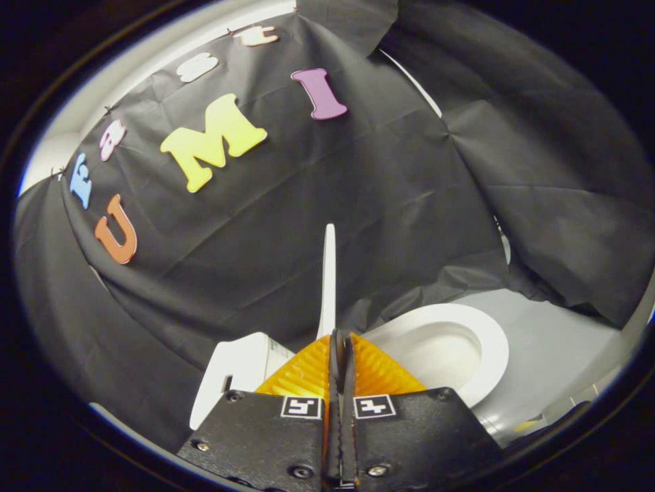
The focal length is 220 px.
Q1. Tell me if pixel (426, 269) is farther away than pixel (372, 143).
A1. Yes.

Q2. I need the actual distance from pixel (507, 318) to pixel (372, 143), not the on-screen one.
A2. The distance is about 107.9 cm.

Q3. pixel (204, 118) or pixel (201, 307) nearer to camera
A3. It's pixel (204, 118).

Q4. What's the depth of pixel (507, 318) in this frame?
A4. 67.7 cm, roughly.

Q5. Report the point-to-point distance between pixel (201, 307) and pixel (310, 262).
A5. Estimated: 62.8 cm.

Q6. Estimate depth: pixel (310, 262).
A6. About 97.0 cm from the camera.

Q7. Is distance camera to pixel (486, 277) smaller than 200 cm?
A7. Yes.

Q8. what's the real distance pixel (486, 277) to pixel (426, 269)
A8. roughly 37.7 cm

